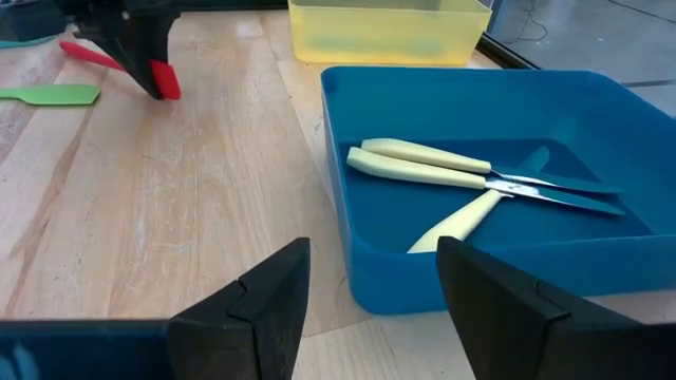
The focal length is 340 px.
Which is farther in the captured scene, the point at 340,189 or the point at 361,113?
the point at 361,113

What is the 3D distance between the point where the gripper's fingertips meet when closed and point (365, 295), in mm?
80

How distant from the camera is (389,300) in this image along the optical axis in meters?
0.178

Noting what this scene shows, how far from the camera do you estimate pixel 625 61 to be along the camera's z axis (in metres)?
2.781

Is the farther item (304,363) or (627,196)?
(627,196)

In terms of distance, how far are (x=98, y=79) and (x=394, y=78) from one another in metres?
0.319

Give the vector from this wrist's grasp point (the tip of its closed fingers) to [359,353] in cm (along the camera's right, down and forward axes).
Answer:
(0.0, 6.6, 7.1)

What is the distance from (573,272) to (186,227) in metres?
0.233

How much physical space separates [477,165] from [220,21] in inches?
17.75

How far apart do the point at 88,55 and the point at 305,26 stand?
0.831 ft

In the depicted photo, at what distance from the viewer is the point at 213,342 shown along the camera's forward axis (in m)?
0.044

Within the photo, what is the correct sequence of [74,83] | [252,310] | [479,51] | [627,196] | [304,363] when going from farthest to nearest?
[479,51], [74,83], [627,196], [304,363], [252,310]

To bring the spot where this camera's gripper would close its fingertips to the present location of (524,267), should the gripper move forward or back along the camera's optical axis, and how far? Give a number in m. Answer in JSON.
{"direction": "forward", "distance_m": 0.055}

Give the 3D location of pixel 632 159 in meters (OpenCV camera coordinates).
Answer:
(0.235, -0.026, 0.273)

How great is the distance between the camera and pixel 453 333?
0.192 metres

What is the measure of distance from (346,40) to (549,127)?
0.821ft

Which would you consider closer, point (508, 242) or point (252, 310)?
point (252, 310)

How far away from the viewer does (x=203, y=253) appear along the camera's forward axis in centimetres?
21.7

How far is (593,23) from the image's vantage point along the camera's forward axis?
339.1cm

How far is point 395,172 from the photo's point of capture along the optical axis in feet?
0.886

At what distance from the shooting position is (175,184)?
260 mm

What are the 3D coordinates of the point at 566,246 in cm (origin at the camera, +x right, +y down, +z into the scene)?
(10.3, 2.5, 15.5)

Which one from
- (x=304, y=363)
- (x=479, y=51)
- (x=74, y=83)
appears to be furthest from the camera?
(x=479, y=51)

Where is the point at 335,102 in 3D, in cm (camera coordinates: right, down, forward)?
(-0.4, -7.5, 28.6)

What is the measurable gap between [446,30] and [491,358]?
437mm

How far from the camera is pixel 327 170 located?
287 millimetres

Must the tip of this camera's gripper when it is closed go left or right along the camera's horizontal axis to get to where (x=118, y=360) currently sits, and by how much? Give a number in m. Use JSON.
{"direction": "left", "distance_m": 0.034}
